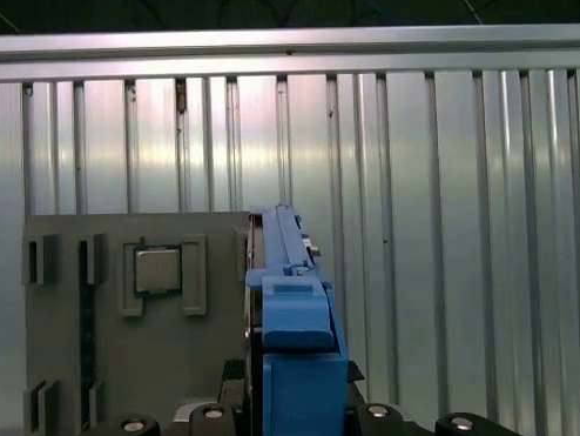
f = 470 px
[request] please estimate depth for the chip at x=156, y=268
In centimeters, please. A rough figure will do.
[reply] About 34 cm from the camera.
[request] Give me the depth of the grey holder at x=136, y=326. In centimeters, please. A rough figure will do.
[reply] 35 cm, roughly.
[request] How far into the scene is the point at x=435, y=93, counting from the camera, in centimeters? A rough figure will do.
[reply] Depth: 39 cm.
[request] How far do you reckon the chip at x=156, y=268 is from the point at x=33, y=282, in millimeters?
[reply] Just about 87 mm.
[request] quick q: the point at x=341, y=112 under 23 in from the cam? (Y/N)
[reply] Y
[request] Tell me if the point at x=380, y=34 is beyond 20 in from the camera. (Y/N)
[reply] N
